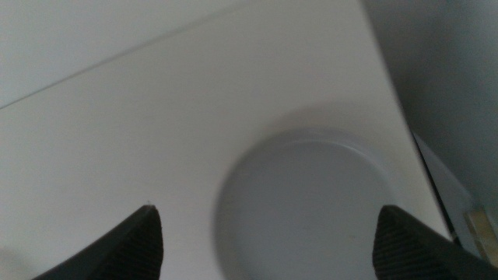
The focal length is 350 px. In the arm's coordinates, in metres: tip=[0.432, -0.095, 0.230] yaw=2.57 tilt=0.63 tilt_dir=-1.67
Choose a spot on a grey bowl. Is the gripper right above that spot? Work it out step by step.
Grey bowl: pixel (306, 207)
Spot straight below the gripper: (332, 218)
Gap right in the image: about -0.023 m
Gap up in the image: about 0.010 m
Image right, in the arm's axes = (cos(yaw), sin(yaw)) = (cos(2.57), sin(2.57)) = (-0.841, 0.541)
Image up, in the arm's axes = (-sin(yaw), cos(yaw)) = (-0.541, -0.841)
Move = gap right * image right + gap up * image up = -0.023 * (-0.841, 0.541) + 0.010 * (-0.541, -0.841) = (0.014, -0.021) m
New position = tip + move = (0.432, -0.095) + (0.014, -0.021) = (0.446, -0.116) m
Distance to move = sqrt(0.014^2 + (-0.021)^2) = 0.025 m
Lined up (within 0.02 m)? 0.025 >= 0.02, so no
